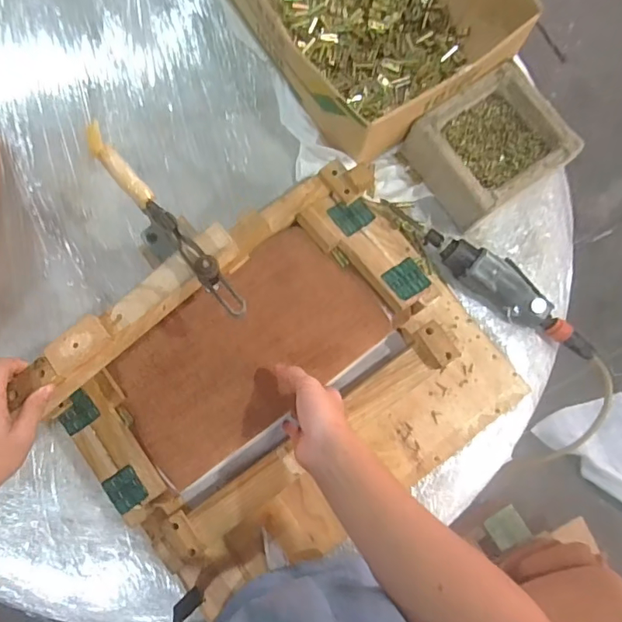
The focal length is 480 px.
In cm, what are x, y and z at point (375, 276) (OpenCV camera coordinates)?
(8.1, -4.1, 66.5)

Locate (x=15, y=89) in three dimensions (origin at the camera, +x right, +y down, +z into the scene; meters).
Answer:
(-0.459, -0.340, 0.738)

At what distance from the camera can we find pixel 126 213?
0.721 metres

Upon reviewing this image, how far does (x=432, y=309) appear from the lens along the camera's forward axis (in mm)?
735

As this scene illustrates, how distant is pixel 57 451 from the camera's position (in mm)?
609

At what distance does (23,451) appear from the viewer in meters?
0.448

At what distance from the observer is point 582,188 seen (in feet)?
5.896

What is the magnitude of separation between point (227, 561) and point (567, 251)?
665mm

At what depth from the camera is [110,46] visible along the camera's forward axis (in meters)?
0.778

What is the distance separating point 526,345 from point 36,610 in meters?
0.783

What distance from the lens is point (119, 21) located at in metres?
0.793

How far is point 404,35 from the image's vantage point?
2.669 feet

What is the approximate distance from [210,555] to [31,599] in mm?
256

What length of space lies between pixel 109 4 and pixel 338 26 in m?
0.365

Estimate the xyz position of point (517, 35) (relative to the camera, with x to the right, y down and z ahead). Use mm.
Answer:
(266, -358, 736)

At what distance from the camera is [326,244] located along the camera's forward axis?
676 millimetres

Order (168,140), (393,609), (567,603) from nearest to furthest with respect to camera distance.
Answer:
(393,609)
(168,140)
(567,603)

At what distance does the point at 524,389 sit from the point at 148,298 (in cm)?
52.5

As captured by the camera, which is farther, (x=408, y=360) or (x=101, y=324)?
(x=408, y=360)

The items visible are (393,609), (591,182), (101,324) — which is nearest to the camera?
(393,609)

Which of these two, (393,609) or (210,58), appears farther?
(210,58)

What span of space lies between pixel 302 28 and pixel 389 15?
131 mm

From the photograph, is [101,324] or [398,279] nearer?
[101,324]
